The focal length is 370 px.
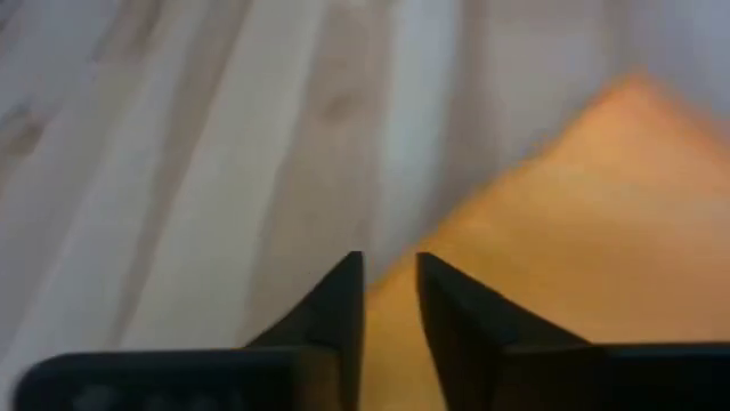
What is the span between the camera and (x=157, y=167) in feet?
0.576

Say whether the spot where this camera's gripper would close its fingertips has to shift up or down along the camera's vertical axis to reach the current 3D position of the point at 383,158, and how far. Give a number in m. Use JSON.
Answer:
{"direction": "up", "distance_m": 0.039}

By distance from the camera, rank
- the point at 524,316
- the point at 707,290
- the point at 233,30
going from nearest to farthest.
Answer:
the point at 524,316, the point at 707,290, the point at 233,30

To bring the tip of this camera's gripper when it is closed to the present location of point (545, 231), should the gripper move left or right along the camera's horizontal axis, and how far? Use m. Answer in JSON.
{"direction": "right", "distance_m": 0.053}

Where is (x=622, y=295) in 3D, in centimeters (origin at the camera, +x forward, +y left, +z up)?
(11.6, -8.2, -2.8)

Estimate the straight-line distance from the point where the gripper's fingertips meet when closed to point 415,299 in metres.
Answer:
0.021

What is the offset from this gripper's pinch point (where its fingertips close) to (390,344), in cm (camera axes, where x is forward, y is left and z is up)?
(1.0, 0.2, -2.6)

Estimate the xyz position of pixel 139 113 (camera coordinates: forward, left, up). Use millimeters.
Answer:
(194, 118, 49)

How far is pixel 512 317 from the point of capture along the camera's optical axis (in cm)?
6.7

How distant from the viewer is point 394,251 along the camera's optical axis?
0.455 feet

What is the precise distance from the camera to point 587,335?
0.371 feet

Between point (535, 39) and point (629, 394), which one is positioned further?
point (535, 39)

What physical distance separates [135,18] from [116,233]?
154 mm

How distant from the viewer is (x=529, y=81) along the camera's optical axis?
6.42 inches

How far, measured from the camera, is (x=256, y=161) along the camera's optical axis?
168 mm

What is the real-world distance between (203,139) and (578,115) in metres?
0.168

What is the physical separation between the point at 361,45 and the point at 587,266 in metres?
0.144

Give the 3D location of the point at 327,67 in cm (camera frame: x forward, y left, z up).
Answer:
(18.6, 1.8, 7.0)

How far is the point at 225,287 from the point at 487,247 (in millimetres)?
99

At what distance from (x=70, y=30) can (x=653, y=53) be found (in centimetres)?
33.0

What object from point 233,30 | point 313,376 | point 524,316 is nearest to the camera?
point 313,376

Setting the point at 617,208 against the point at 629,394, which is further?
the point at 617,208

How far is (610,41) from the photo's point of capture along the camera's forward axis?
16.6cm

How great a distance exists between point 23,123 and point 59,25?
0.084 m

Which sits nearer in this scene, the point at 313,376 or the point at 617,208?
the point at 313,376

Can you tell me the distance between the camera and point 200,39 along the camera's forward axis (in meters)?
0.213

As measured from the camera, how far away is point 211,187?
16.5 centimetres
